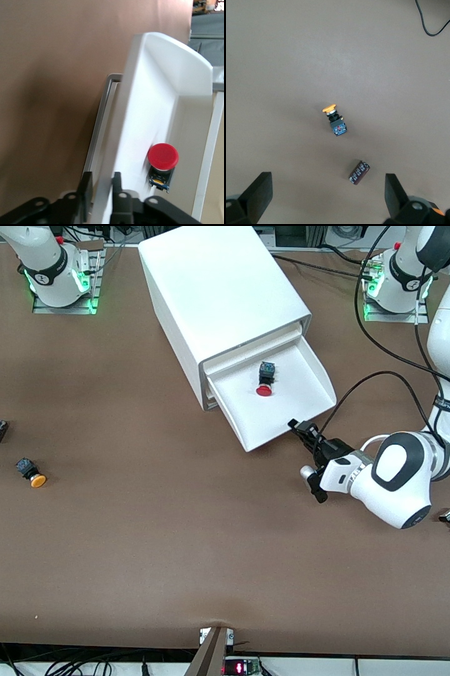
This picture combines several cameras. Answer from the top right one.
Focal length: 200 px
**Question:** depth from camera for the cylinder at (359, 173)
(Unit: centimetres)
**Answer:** The range from the camera to the cylinder at (359, 173) is 52.4 centimetres.

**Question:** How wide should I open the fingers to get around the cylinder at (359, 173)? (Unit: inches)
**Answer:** The width across the cylinder at (359, 173) works out to 1.3 inches.

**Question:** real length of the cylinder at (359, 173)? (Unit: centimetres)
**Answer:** Tip to tip, the cylinder at (359, 173) measures about 6.8 centimetres.

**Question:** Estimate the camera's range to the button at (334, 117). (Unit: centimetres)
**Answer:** Measured from the camera, the button at (334, 117) is 50.9 centimetres away.

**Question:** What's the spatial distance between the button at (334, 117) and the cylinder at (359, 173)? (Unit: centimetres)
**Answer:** From the button at (334, 117) to the cylinder at (359, 173) it is 16.5 centimetres.

